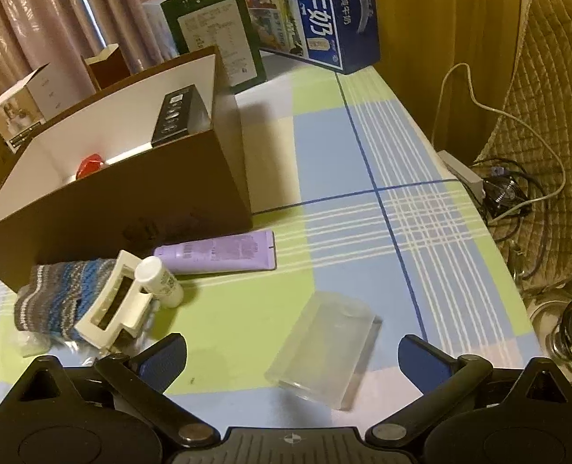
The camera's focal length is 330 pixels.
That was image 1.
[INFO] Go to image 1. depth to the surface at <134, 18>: 1115 millimeters
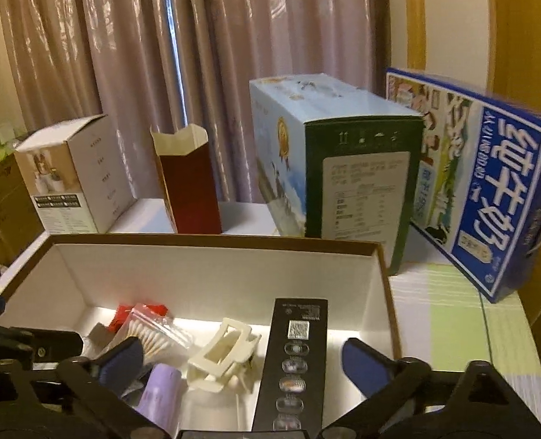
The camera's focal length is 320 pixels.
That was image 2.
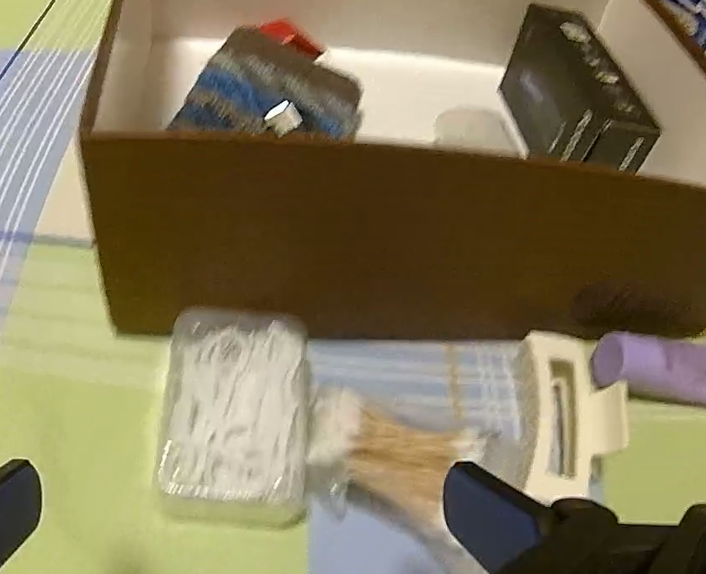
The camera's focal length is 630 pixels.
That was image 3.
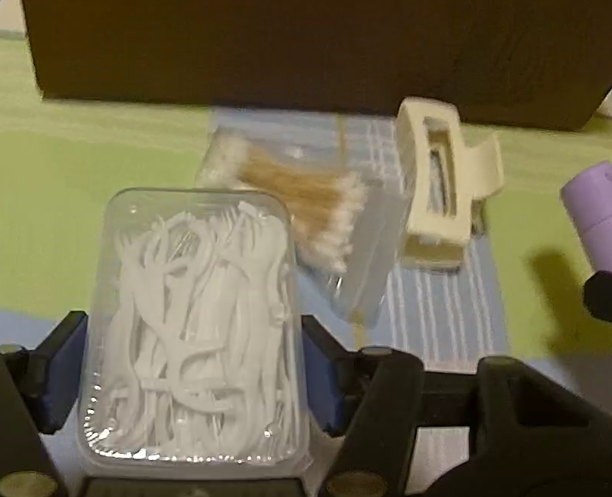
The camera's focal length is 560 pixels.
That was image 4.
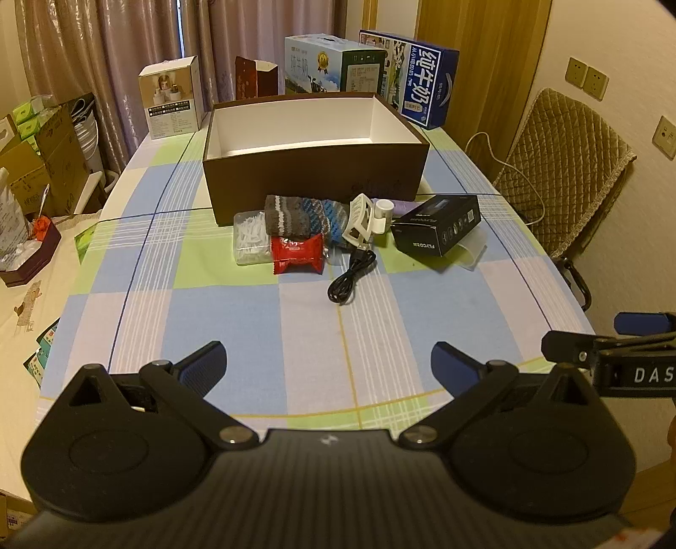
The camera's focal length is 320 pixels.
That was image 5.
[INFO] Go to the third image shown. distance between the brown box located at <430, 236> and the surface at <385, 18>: 246 millimeters
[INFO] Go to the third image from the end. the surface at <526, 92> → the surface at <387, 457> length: 274 millimeters
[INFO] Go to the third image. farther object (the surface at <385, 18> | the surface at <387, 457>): the surface at <385, 18>
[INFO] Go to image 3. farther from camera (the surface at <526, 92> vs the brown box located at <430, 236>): the surface at <526, 92>
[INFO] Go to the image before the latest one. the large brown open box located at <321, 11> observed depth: 240 millimeters
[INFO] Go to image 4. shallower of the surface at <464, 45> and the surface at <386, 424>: the surface at <386, 424>
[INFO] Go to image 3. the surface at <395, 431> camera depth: 253 millimeters
